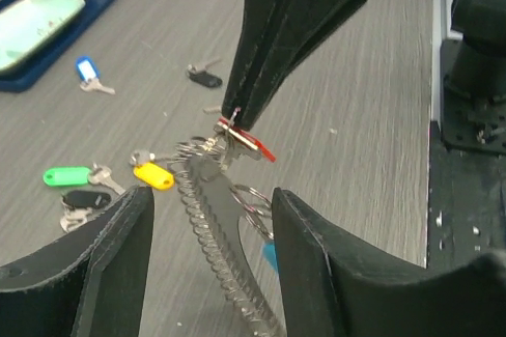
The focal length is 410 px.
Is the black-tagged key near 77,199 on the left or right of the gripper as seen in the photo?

left

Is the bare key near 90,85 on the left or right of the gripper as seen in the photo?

left

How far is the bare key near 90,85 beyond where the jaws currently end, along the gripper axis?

32.2 centimetres

